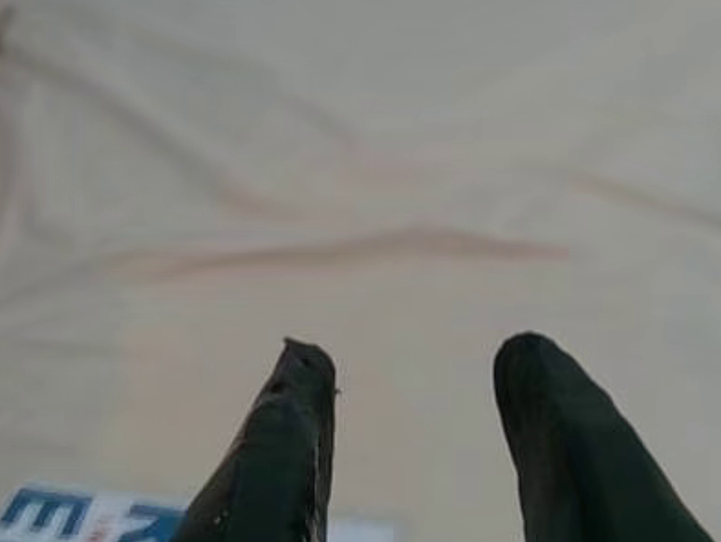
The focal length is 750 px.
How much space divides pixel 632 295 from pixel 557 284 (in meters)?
0.047

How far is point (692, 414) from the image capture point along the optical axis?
417mm

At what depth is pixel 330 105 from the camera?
1.954ft

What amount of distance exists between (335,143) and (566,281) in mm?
198

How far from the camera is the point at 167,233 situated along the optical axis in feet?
1.632

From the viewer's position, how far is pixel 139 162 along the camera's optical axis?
545 mm

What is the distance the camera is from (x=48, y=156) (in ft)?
1.798

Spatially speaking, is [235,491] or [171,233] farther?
[171,233]

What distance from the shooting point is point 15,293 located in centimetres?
46.3

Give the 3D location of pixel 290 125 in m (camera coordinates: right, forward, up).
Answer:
(-0.055, 0.576, 0.111)

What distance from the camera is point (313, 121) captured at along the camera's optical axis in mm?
580

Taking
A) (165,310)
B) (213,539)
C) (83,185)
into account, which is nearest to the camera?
(213,539)

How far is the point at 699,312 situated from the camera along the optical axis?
466 mm

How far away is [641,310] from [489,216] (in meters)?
0.116

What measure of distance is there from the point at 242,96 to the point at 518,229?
0.248 meters

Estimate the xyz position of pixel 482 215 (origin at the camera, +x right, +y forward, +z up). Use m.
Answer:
(0.082, 0.517, 0.037)

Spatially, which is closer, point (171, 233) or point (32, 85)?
point (171, 233)

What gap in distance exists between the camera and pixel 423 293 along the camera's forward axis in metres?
0.471

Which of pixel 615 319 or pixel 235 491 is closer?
pixel 235 491

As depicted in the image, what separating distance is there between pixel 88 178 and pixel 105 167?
0.049 feet

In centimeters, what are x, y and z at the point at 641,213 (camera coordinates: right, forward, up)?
(19.4, 52.4, 3.9)

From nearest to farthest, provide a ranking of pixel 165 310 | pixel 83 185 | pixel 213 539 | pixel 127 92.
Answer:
1. pixel 213 539
2. pixel 165 310
3. pixel 83 185
4. pixel 127 92

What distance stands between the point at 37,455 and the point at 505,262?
30.3cm
